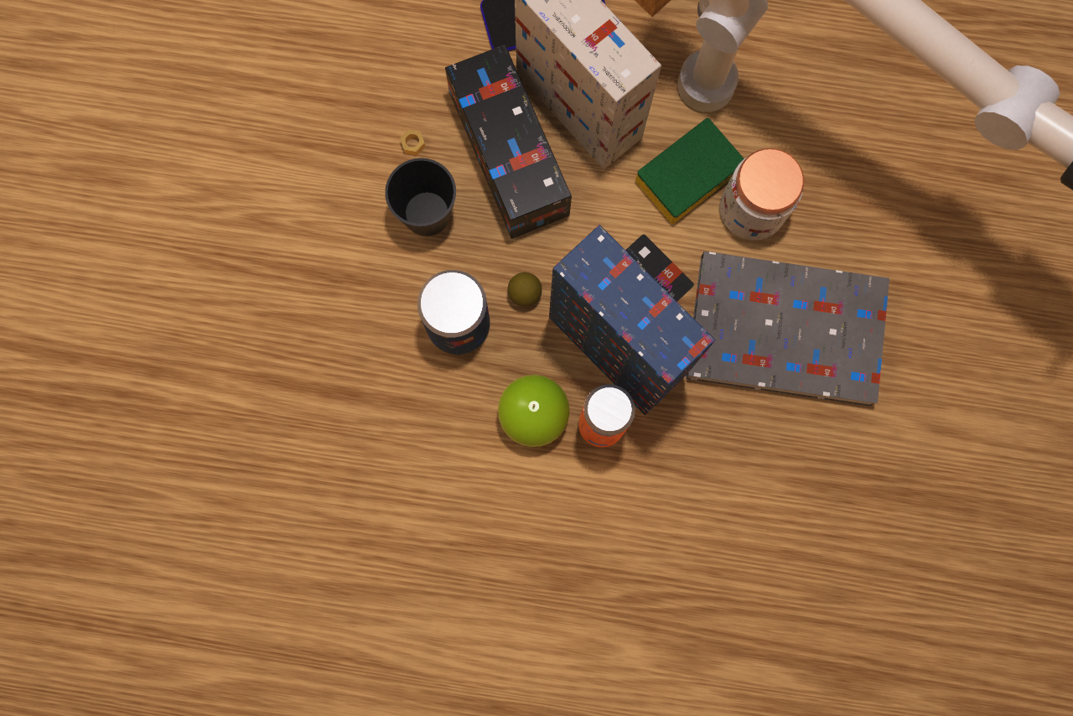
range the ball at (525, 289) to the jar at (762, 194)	0.28 m
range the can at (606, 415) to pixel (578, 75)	0.36 m
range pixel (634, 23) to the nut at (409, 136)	0.31 m
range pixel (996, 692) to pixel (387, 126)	0.95 m
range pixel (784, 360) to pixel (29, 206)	0.90 m
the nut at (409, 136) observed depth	1.34 m
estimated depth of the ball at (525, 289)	1.27 m
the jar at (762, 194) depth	1.22 m
